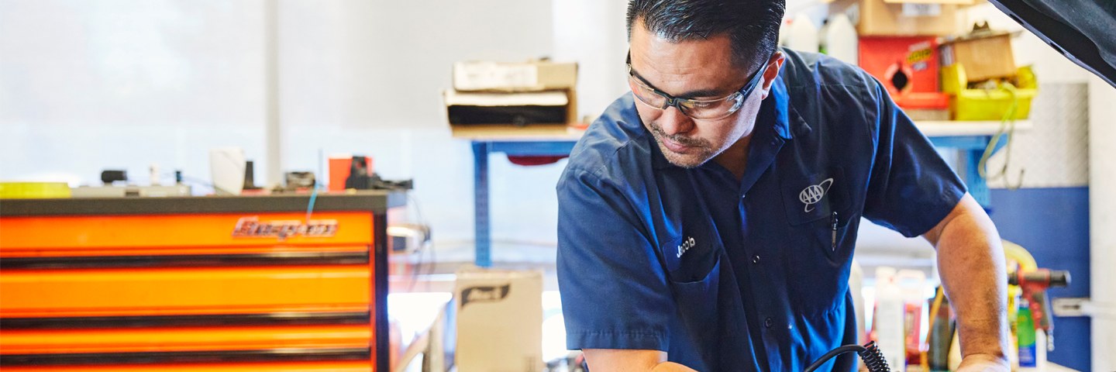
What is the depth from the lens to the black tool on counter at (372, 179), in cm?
213.1
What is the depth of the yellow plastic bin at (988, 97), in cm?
242.2
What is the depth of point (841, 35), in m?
2.56
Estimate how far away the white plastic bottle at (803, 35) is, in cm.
262.9
